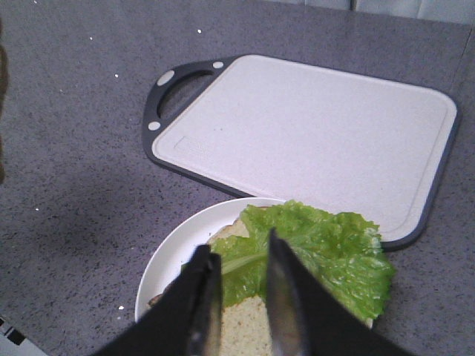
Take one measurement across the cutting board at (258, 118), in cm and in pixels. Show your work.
Real span: about 36.3 cm
Edge pixels: (155, 84), (438, 178)
Span in the image = sqrt((438 - 155)^2 + (178 - 84)^2) = 298 px
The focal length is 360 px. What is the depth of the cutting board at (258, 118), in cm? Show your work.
Depth = focal length * real span / span in the image = 360 * 36.3 / 298 = 43.9 cm
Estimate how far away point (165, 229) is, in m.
0.36
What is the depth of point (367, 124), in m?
0.42
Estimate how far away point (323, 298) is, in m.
0.08
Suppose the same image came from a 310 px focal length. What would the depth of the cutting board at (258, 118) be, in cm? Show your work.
Depth = focal length * real span / span in the image = 310 * 36.3 / 298 = 37.8 cm
